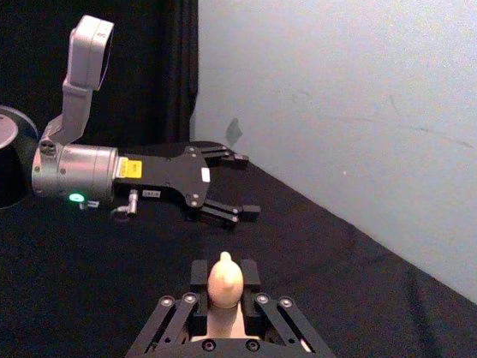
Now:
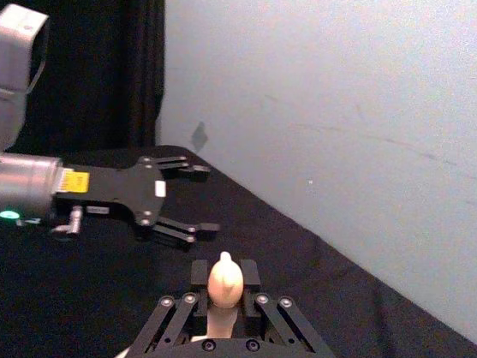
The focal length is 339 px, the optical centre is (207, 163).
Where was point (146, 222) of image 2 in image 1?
[194, 203]
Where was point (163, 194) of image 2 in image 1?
[208, 180]
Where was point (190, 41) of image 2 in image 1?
[223, 40]
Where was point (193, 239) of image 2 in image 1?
[236, 219]
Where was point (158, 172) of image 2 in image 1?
[203, 160]
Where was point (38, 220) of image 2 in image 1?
[97, 203]
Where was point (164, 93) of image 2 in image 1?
[198, 91]
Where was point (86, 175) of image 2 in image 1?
[140, 162]
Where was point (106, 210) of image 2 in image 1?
[158, 193]
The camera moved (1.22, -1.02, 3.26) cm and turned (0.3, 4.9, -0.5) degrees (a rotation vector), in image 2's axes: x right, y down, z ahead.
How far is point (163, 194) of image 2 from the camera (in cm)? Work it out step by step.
Same point in image 1: (208, 180)
Lens distortion: small
Without the rotation = (208, 180) rotated by (-0.3, -4.9, 0.5) degrees = (179, 182)
Parallax in x = 179 - 163 = 16 px
Pixels from centre = 179 - 207 = -28 px
Depth = (focal length × move right - pixels from centre × move ahead) / parallax = (339 × 1.22 - (-28) × 3.26) / 16 = (413.58 - (-91.28)) / 16 = 504.86 / 16 = 31.6 cm
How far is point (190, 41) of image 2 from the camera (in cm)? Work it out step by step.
Same point in image 1: (223, 40)
Lens distortion: small
Without the rotation = (223, 40) rotated by (-0.3, -4.9, 0.5) degrees = (195, 42)
Parallax in x = 195 - 190 = 5 px, too small to triangulate
Depth ≈ 77.7 cm
